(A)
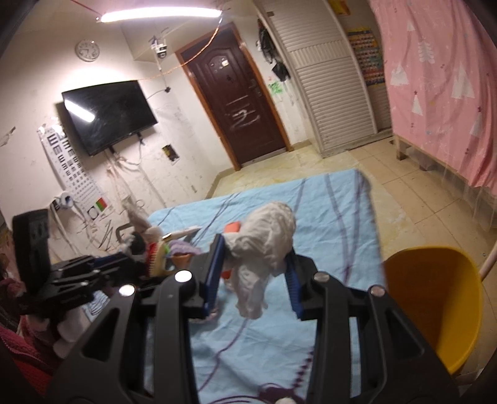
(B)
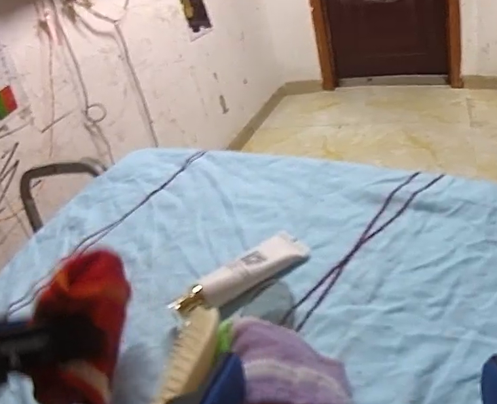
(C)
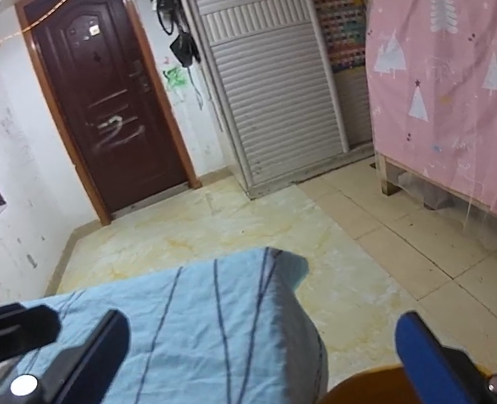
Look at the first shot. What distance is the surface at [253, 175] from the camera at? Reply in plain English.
I'd estimate 8.0 feet.
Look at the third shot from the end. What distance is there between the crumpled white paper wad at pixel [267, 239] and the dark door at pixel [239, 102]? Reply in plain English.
Looks like 8.6 feet.
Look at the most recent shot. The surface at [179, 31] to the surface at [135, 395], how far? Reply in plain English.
That's roughly 6.5 feet.
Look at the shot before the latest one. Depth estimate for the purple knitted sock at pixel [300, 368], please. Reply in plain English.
The camera is 0.4 feet from the purple knitted sock at pixel [300, 368].
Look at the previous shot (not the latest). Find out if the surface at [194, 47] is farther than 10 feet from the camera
No.
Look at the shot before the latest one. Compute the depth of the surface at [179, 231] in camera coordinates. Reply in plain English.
Around 1.0 feet.
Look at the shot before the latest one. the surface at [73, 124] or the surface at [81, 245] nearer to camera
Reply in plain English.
The surface at [81, 245], I think.
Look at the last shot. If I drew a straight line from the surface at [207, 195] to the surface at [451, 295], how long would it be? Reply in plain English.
roughly 6.1 feet
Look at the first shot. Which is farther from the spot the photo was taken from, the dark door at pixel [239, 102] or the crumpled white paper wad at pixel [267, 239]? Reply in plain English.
The dark door is deeper.
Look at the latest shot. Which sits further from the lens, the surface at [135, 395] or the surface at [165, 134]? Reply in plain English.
My answer is the surface at [165, 134].
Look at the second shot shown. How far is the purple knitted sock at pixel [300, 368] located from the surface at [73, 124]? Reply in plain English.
Looks like 4.0 feet.
